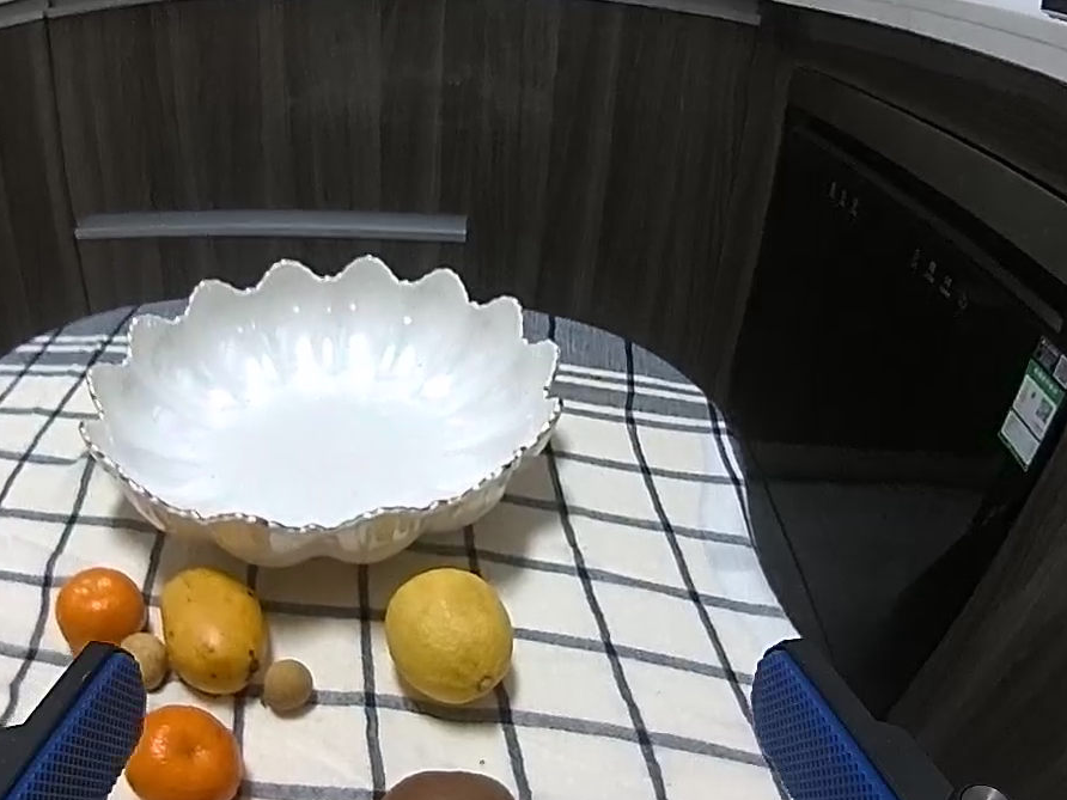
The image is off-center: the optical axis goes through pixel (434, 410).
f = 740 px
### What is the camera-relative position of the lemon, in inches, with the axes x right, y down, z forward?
(0.0, 3.3, 11.6)

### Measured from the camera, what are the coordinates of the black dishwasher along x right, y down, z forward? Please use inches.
(16.0, -2.8, 21.5)

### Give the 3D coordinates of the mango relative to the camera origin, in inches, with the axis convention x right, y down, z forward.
(-4.0, 3.4, 12.0)

